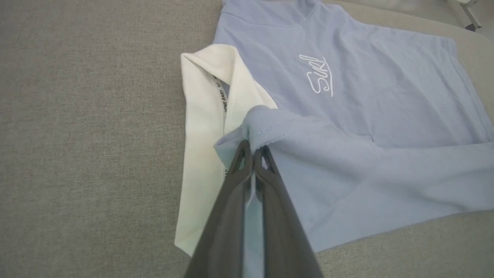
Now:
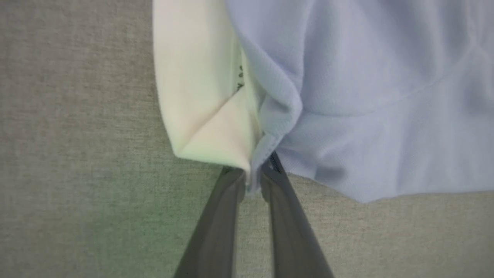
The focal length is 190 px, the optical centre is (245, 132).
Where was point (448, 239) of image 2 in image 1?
[393, 257]
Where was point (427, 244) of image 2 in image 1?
[378, 264]
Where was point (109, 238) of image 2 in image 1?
out of view
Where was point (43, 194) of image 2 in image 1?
out of view
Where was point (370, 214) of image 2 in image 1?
[327, 252]
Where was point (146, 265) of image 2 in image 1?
out of view
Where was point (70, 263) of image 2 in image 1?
out of view
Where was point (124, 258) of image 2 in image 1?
out of view
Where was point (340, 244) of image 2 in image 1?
out of view
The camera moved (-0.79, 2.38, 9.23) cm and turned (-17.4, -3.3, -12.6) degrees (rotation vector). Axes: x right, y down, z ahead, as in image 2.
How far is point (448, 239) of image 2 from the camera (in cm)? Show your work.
In image 1: (393, 257)
Lens distortion: too large to triangulate
Depth ≈ 13.5 cm
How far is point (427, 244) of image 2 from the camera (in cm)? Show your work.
In image 1: (378, 264)
Lens distortion: too large to triangulate
Depth ≈ 13.1 cm
